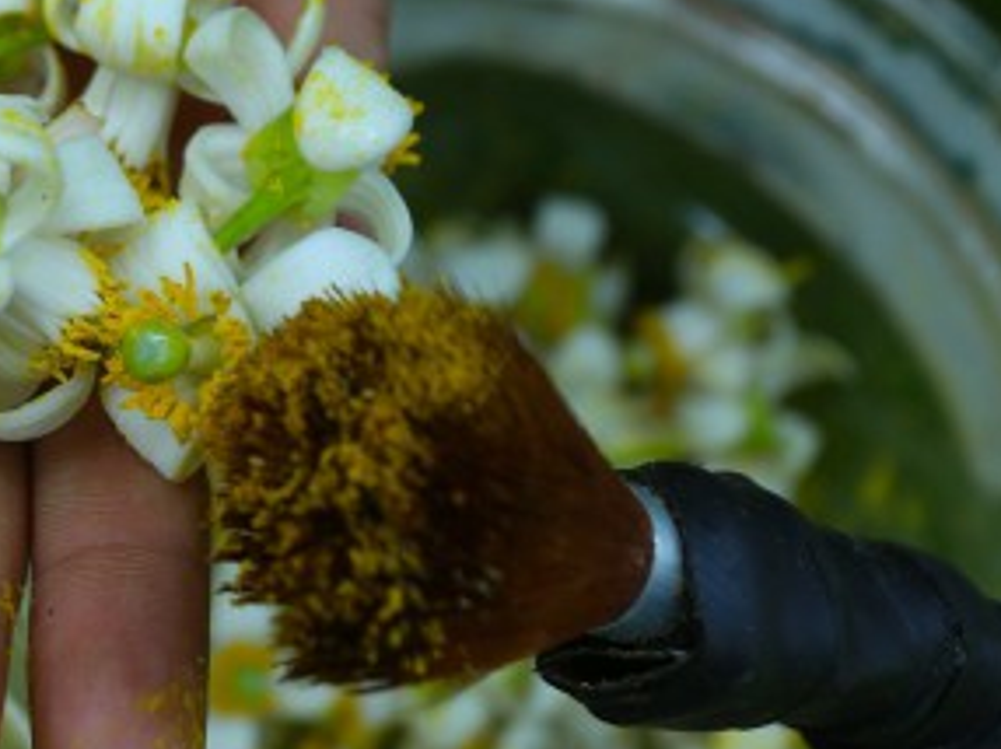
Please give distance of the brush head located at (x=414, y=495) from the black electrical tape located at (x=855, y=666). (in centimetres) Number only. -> 4.2
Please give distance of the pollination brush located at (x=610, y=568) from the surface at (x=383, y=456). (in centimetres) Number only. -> 2.2
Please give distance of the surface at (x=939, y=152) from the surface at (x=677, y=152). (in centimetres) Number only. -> 3.9
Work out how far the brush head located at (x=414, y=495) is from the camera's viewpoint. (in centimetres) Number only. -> 30.1
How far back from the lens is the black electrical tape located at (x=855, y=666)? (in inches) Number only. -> 12.0
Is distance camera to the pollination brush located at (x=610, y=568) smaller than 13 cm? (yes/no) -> No.
